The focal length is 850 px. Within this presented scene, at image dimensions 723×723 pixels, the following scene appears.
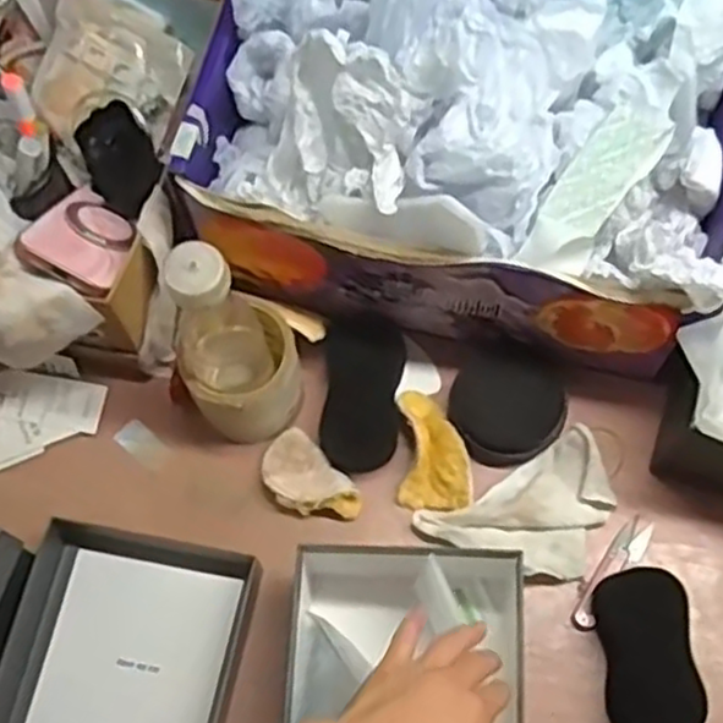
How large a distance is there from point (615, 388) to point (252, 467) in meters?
0.301

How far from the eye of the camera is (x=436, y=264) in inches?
24.18

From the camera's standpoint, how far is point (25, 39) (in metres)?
0.805

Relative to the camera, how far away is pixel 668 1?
0.660 m

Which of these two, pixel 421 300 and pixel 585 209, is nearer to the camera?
pixel 585 209

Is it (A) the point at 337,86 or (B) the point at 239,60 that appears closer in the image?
(A) the point at 337,86

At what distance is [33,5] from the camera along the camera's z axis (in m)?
0.804

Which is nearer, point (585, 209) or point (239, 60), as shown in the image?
point (585, 209)

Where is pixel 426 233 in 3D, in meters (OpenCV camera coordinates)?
(0.047, -0.084, 0.609)

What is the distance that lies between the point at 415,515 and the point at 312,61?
32.6cm

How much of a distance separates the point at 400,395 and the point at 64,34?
42.4 cm

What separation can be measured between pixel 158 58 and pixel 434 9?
0.275 meters

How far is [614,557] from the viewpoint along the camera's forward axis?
25.49 inches

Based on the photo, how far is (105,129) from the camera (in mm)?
766

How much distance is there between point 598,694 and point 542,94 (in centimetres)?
44.5

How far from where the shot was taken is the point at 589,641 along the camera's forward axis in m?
0.616

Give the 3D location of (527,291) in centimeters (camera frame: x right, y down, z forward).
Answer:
(12.0, -4.6, 61.9)

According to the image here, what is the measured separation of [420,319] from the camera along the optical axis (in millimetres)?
704

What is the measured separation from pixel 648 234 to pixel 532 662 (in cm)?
32.4

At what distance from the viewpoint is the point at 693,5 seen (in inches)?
25.60

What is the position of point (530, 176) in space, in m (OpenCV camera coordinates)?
(0.114, -0.117, 0.588)
